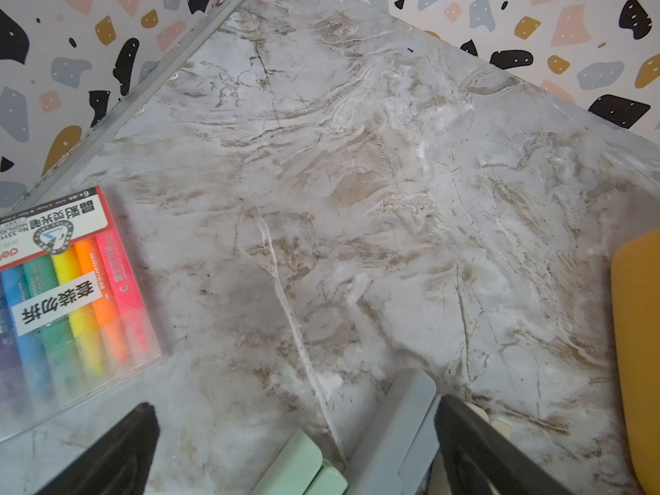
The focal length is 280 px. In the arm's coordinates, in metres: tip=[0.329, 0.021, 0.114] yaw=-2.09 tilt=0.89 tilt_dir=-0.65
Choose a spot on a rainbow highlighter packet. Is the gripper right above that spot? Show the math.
Rainbow highlighter packet: at (66, 332)
Spot straight below the gripper: (268, 401)
Offset right in the image: about -0.132 m
Offset up in the image: about 0.040 m
Image right, in the arm's axes = (cos(yaw), sin(yaw)) = (cos(-2.09), sin(-2.09)) = (-0.496, -0.868)
Image up, in the arm's axes = (-sin(yaw), cos(yaw)) = (0.868, -0.496)
Move = offset right * image right + offset up * image up = -0.132 * (-0.496, -0.868) + 0.040 * (0.868, -0.496) = (0.100, 0.095) m
Target = tip + move = (0.329, 0.021) + (0.100, 0.095) = (0.429, 0.116) m
Distance to move = sqrt(0.100^2 + 0.095^2) = 0.138 m
Lined up (within 0.02 m)? 0.138 >= 0.02, so no
